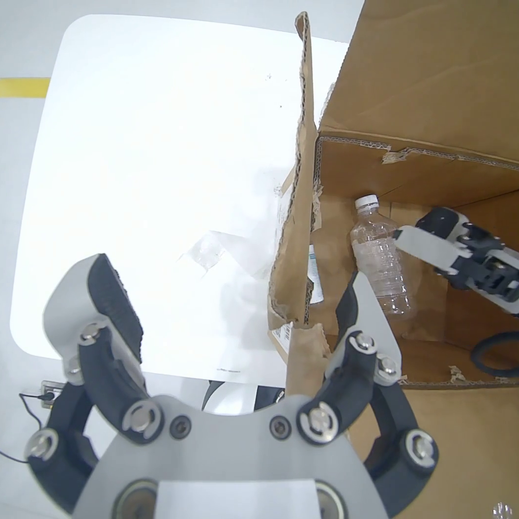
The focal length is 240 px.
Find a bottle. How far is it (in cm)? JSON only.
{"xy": [378, 258], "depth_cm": 33.3}
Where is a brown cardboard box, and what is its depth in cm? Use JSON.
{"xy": [441, 110], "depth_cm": 17.1}
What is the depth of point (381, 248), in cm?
33.1
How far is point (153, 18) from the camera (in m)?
0.37
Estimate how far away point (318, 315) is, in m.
0.37
